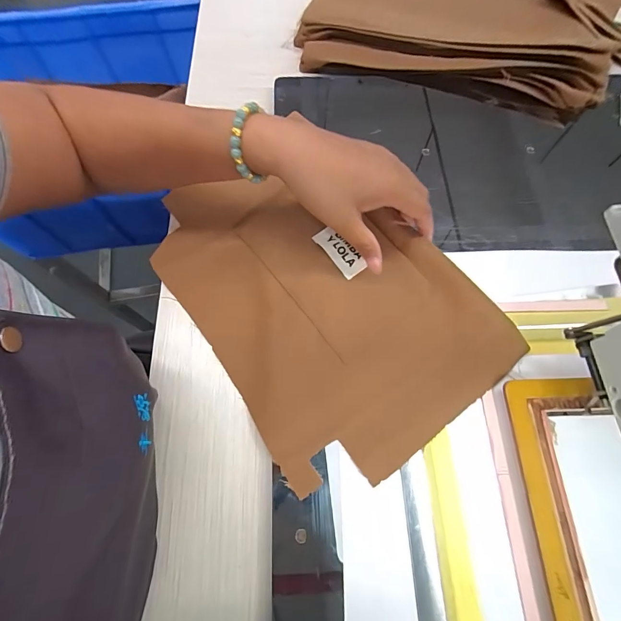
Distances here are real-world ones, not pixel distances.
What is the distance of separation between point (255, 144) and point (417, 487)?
28.6 centimetres

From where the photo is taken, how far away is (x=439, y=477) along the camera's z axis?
0.275 metres

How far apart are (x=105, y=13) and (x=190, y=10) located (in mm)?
141

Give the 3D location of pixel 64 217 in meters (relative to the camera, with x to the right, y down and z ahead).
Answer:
(-0.389, -0.147, 0.548)

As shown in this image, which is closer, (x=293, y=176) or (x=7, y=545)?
(x=7, y=545)

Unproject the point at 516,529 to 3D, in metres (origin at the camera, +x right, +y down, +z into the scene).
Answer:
(0.152, 0.162, 0.256)

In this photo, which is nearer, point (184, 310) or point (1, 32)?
point (184, 310)

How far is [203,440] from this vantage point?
293mm

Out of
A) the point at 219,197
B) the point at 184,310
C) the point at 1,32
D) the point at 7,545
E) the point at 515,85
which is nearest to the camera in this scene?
the point at 7,545

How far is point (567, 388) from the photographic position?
0.916 ft

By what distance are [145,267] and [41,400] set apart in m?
0.556

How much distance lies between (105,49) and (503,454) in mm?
855

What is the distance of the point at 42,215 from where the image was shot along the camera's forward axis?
54.1 cm

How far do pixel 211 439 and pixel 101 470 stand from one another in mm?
123

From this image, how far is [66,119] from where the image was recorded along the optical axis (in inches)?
11.05

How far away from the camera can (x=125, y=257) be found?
656 mm

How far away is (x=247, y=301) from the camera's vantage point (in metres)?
0.322

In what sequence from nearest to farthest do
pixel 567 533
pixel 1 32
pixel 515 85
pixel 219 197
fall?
pixel 567 533
pixel 219 197
pixel 515 85
pixel 1 32

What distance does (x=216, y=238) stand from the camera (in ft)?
1.153

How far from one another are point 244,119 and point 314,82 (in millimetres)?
245

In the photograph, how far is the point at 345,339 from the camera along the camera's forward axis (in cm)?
30.7

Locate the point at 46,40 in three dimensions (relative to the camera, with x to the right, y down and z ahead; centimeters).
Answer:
(-46.1, -47.2, 60.6)

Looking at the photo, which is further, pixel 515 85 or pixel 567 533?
pixel 515 85
